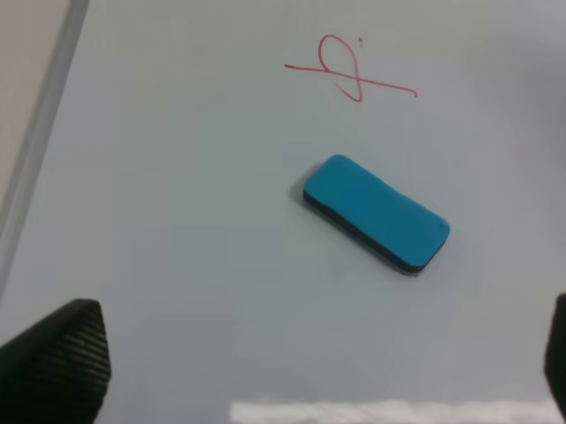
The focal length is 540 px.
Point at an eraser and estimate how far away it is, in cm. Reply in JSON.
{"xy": [398, 227], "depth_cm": 39.5}
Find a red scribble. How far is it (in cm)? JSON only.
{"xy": [325, 70], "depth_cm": 47.6}
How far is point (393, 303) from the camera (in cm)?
39.0
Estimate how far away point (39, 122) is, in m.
0.442
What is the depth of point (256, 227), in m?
0.412
